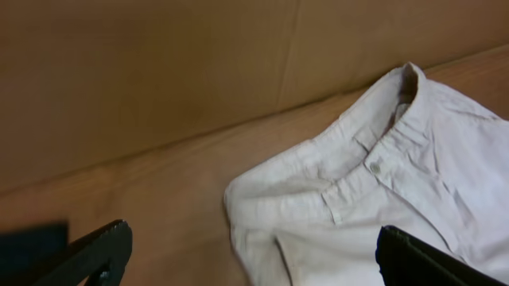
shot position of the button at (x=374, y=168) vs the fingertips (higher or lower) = Higher.
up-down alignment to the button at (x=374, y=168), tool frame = Down 5.8 inches.
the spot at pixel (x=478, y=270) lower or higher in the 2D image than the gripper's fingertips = Lower.
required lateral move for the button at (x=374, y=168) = Right.
